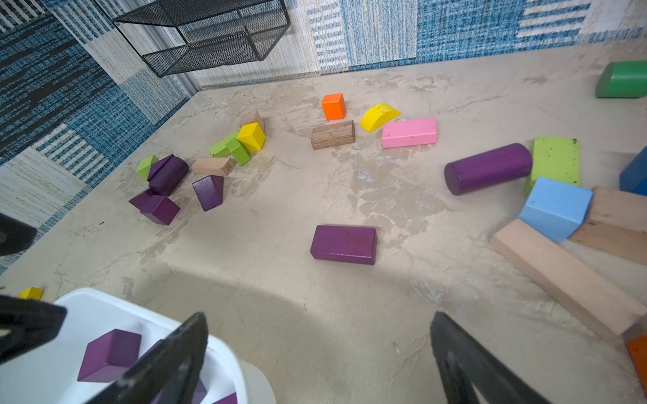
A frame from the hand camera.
The purple bar at 343,244 lies at roughly 21.1 cm from the camera.
Between the spot at 288,26 and the purple bar at 343,244, the distance is 42.3 cm.
In the real scene, the purple cylinder at 488,168 and the spot at 523,219 are separated by 4.7 cm, point to point.
The spot at 413,205 appears at a camera distance of 23.0 cm.
The purple cylinder at 488,168 sits 19.9 cm from the camera.
